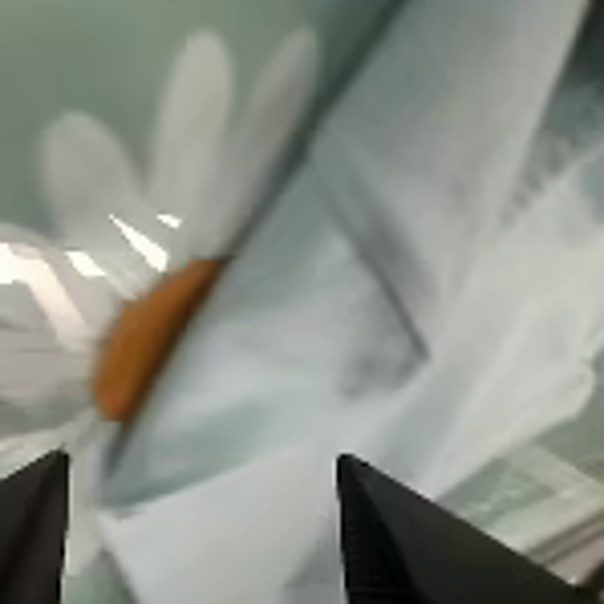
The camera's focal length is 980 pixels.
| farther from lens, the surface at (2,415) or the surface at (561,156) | the surface at (561,156) |
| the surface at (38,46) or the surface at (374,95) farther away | the surface at (374,95) |
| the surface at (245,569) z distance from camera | 26.0cm |
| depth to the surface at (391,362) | 24.3cm |
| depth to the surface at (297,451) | 23.8cm |
